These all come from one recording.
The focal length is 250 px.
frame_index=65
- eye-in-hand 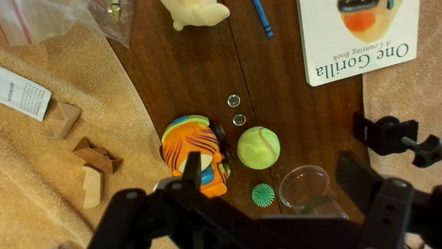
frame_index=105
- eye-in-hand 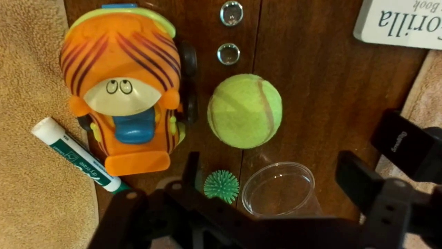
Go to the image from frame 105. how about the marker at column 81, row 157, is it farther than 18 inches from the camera No.
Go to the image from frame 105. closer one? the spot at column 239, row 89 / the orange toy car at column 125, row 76 The orange toy car at column 125, row 76.
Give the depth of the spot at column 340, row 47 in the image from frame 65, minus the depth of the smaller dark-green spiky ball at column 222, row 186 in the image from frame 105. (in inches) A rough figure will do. 3 inches.
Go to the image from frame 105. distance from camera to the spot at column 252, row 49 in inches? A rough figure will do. 9 inches.
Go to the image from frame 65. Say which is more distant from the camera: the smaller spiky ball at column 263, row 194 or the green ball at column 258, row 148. The smaller spiky ball.
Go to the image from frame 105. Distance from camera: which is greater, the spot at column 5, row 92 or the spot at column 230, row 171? The spot at column 230, row 171.
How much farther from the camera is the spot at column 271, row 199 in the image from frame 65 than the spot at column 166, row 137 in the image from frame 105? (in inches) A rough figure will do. 9 inches.
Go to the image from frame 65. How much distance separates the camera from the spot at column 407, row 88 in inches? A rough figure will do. 16 inches.
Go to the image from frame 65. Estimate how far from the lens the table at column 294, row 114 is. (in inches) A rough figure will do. 16 inches.
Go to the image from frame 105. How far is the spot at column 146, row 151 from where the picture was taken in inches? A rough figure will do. 8 inches.
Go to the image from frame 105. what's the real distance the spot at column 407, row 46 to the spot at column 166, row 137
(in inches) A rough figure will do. 9 inches.
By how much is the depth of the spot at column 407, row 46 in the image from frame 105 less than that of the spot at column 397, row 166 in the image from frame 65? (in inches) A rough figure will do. 9 inches.
